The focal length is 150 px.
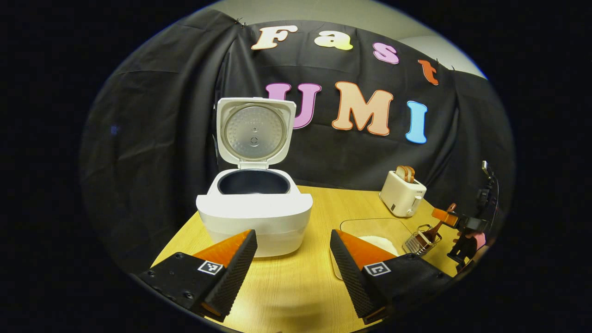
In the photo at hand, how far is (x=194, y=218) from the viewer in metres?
0.359

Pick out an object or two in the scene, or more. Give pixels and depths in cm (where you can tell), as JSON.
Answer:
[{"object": "tabletop", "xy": [296, 286]}, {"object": "rice cooker", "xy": [254, 217], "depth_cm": 20.8}, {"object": "rice bowl", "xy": [370, 231], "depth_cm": 40.1}]

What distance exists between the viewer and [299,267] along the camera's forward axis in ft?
0.873

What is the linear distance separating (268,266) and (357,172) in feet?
2.225

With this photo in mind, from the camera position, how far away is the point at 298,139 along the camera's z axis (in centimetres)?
74.0

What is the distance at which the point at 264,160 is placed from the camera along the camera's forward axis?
46.1 centimetres

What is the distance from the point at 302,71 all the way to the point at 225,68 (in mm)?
438

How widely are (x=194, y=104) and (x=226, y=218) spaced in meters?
0.673

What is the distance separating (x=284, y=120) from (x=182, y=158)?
0.528 metres

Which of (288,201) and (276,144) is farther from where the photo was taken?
(276,144)

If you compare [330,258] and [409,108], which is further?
[409,108]

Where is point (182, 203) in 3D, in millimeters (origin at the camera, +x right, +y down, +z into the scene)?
(-564, 187, 559)

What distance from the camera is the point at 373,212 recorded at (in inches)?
20.24

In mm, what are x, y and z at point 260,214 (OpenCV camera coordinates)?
(-55, 77, 211)

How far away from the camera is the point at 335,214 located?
490 mm

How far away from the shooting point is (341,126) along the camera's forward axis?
674 mm

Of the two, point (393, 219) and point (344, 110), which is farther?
point (344, 110)

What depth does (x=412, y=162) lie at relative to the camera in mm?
665
